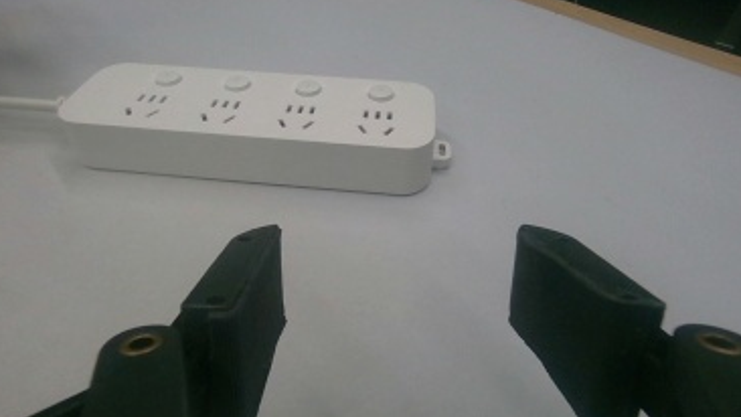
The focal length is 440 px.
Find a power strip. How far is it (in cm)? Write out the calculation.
Position in the image: (252, 128)
Edges: (57, 112), (434, 141)
Apparent span = sqrt((434 - 57)**2 + (141 - 112)**2) = 378 px
Actual span ~ 19.9 cm
Depth = focal length * actual span / apparent span = 440 * 19.9 / 378 = 23.2 cm
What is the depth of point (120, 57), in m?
0.344
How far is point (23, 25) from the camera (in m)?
0.379
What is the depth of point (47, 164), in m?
0.251
